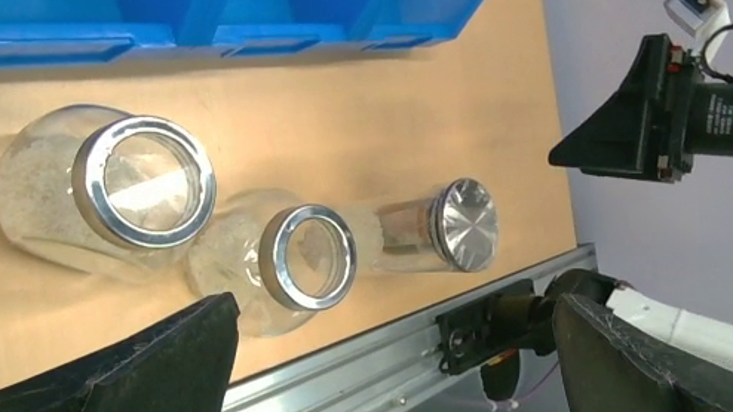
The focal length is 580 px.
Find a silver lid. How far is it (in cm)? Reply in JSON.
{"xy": [465, 211], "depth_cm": 41.5}
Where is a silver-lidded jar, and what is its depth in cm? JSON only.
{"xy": [106, 191], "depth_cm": 27.5}
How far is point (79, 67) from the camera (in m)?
0.361
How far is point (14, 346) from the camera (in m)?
0.328
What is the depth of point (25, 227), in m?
0.295
